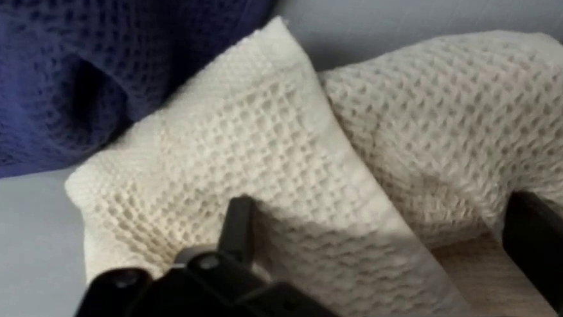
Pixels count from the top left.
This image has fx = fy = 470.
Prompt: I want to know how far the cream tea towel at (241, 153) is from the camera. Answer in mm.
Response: Around 140 millimetres

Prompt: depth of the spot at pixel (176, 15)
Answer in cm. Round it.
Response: Around 16 centimetres

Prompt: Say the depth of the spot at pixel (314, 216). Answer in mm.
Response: Around 139 millimetres

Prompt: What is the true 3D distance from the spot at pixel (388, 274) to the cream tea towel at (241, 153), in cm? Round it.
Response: Around 6 centimetres

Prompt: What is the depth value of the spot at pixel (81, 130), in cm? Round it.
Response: Around 17 centimetres

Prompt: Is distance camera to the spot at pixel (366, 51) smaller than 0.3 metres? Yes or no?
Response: Yes

